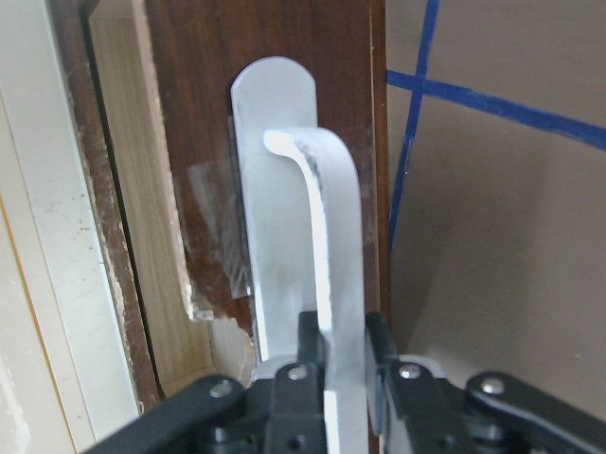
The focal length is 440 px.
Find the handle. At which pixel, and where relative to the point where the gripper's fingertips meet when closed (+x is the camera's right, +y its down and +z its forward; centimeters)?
(322,274), offset (-0.8, -2.4, -3.2)

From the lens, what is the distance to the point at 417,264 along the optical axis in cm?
33.7

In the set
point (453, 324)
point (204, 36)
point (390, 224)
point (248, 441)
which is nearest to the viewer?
point (248, 441)

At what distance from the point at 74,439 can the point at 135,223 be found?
0.14 m

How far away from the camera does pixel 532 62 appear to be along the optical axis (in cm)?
22.7

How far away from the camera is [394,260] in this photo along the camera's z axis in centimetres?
35.7

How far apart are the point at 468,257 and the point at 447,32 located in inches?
5.60

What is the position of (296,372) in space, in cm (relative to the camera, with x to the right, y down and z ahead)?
(-0.3, 3.6, 11.0)

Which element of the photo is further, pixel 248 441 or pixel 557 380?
pixel 557 380

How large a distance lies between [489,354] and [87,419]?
0.26 metres

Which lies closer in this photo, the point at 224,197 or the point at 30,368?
the point at 224,197

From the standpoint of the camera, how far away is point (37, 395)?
24.4 centimetres

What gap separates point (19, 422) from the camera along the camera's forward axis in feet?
0.80

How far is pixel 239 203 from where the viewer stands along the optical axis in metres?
0.14

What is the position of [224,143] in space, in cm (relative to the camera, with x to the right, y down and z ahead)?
(-2.6, -2.5, 13.3)

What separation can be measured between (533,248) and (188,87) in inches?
8.34

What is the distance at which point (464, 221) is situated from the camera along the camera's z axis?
0.29 meters

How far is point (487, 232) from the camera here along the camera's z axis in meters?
0.28
